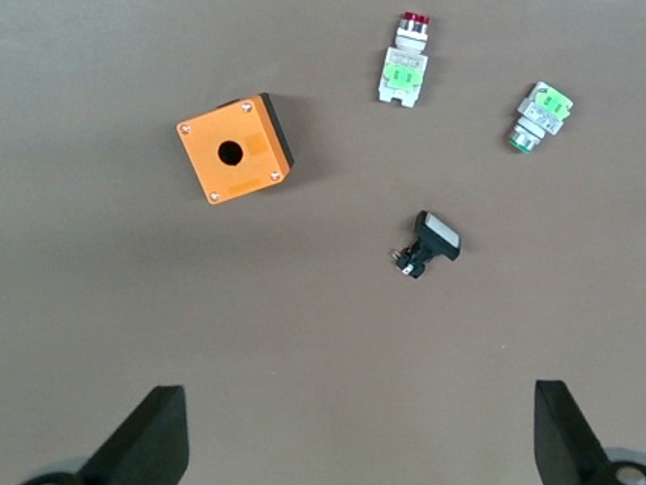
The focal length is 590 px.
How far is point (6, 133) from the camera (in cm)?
56.6
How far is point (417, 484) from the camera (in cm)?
67.6
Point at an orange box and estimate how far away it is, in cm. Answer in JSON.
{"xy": [236, 145], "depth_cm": 52.4}
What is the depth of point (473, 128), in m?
0.574
